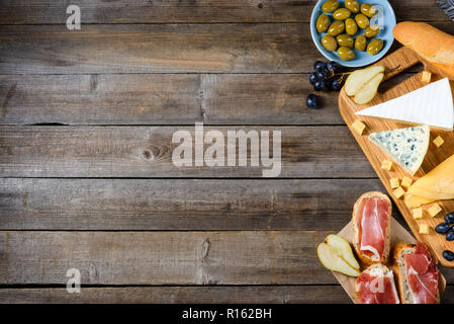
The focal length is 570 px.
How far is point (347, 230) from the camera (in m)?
0.858
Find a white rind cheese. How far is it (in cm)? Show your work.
Location: (419, 106)
Edge pixels: (356, 113), (452, 103)
Apparent size = sqrt((452 - 356)^2 + (113 - 103)^2) = 97 px
Actual size: about 14.5 cm
Distance from the camera = focal length * actual size / apparent size = 570 * 14.5 / 97 = 85.2 cm
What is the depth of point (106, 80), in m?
0.911
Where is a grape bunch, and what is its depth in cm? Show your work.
Location: (325, 80)
Edge pixels: (307, 106), (336, 63)
Apparent size = sqrt((336 - 307)^2 + (106 - 63)^2) = 52 px
Actual size: about 8.0 cm
Distance from the camera = focal length * actual size / apparent size = 570 * 8.0 / 52 = 87.7 cm
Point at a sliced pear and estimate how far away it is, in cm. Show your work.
Location: (334, 260)
Edge pixels: (316, 248), (357, 275)
Apparent size = sqrt((357 - 316)^2 + (275 - 248)^2) = 49 px
Actual size: about 7.2 cm
Distance from the camera = focal length * actual size / apparent size = 570 * 7.2 / 49 = 83.8 cm
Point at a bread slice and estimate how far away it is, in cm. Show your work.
Location: (387, 232)
Edge pixels: (371, 191), (373, 262)
Apparent size = sqrt((373 - 371)^2 + (262 - 191)^2) = 71 px
Actual size: about 10.3 cm
Distance from the camera = focal length * actual size / apparent size = 570 * 10.3 / 71 = 82.7 cm
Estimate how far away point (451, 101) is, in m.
0.840
